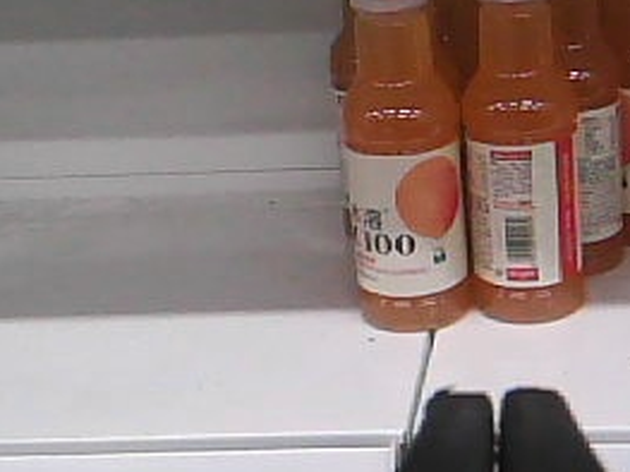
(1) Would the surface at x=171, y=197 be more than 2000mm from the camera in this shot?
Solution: nope
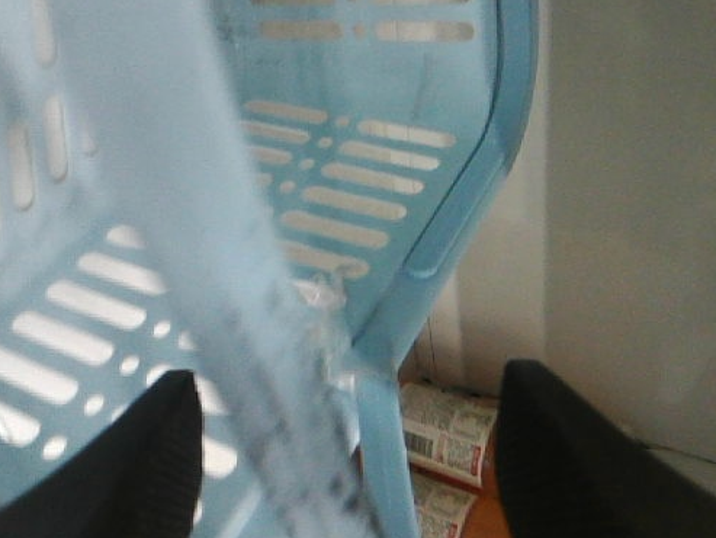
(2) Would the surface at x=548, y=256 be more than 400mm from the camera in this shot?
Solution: yep
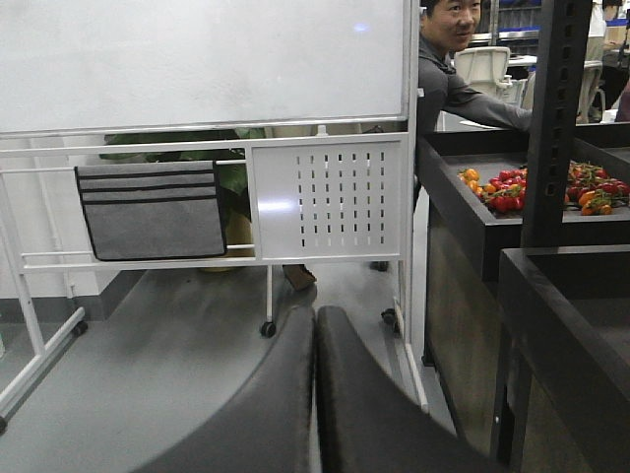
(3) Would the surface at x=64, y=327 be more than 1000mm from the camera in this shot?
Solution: yep
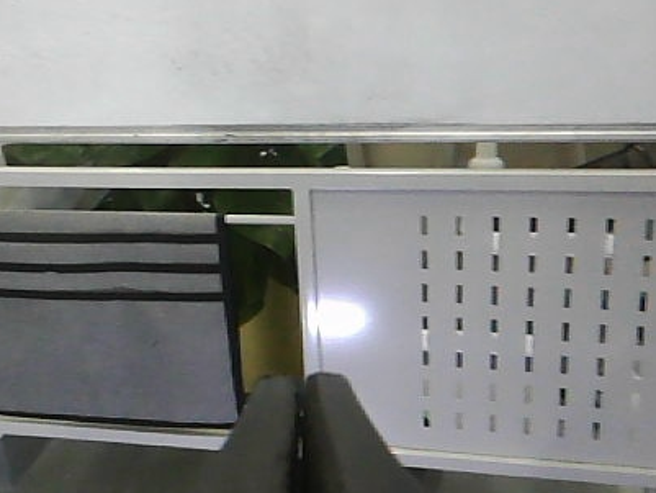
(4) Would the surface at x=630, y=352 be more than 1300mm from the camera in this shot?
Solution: nope
